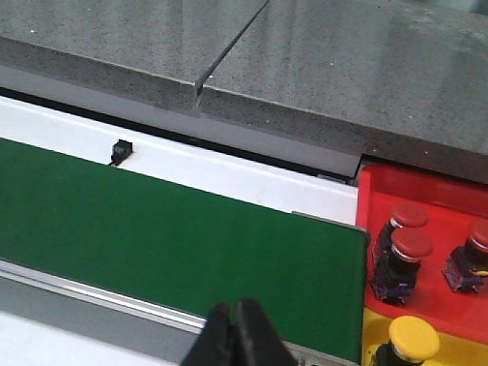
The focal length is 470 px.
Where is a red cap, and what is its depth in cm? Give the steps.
Position in the image: (407, 214)
Endpoints: (390, 214), (426, 214)
Span in the image = 426 - 390 = 36 px
Actual span: about 3.5 cm
Distance from the camera = focal length * actual span / span in the image = 470 * 3.5 / 36 = 45.7 cm
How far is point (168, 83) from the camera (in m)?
0.605
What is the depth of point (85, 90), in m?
0.662
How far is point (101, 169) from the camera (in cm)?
48.6
